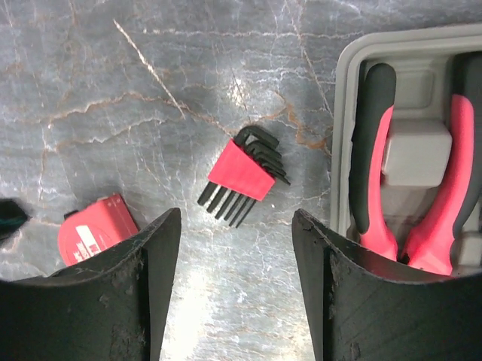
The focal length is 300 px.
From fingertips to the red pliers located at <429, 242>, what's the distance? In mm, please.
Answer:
I estimate 94 mm.
